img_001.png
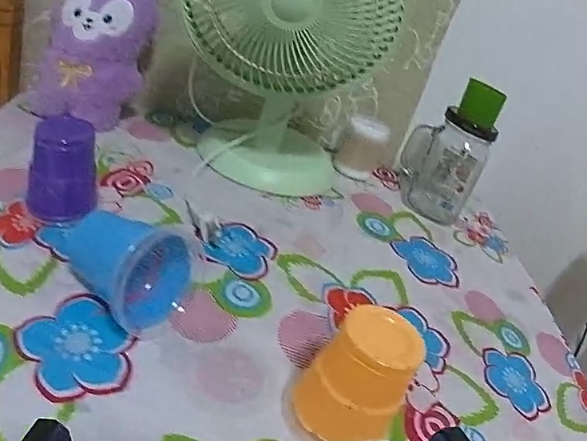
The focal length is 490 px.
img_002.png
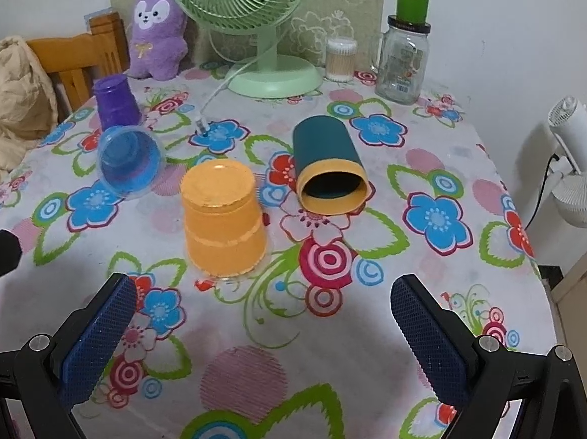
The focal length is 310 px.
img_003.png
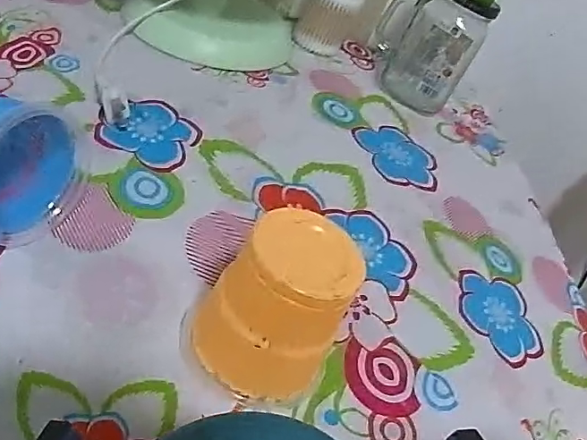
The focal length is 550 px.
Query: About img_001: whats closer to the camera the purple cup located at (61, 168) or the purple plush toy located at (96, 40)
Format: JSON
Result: {"answer": "purple cup"}
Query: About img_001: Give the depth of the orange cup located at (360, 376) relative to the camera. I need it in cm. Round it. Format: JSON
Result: {"answer_cm": 27}
